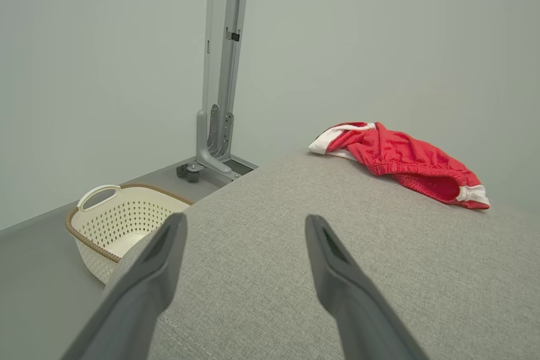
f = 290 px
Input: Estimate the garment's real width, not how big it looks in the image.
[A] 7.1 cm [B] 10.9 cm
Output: [A]
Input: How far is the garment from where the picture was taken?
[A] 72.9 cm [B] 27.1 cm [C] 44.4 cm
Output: [C]
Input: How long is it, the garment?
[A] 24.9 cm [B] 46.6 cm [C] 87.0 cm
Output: [A]
